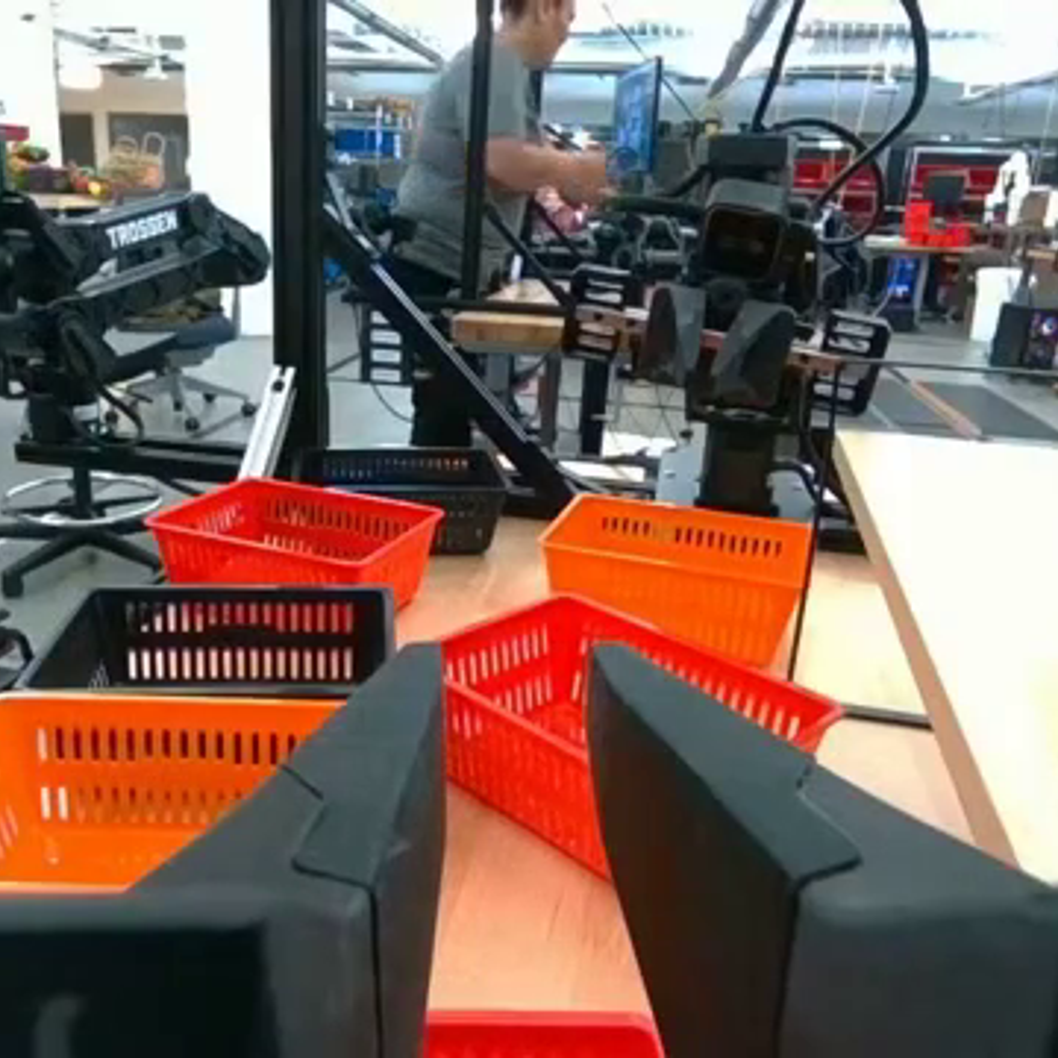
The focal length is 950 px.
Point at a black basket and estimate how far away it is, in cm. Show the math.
Position in the image: (177, 642)
Edge pixels: (55, 638), (393, 643)
Span in the image = √((393 − 55)² + (643 − 638)²) = 338 px
Real span ≈ 15.9 cm
Distance from the camera = focal length × real span / span in the image = 950 × 15.9 / 338 = 44.7 cm
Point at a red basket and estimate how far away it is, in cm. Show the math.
Position in the image: (227, 553)
Edge pixels: (148, 524), (428, 553)
Span in the image = √((428 − 148)² + (553 − 524)²) = 281 px
Real span ≈ 16.7 cm
Distance from the camera = focal length × real span / span in the image = 950 × 16.7 / 281 = 56.5 cm
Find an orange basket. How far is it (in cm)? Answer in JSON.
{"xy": [77, 780], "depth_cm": 37.7}
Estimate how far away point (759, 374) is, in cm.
60.9
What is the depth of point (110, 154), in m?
4.079
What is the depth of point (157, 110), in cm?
399.6
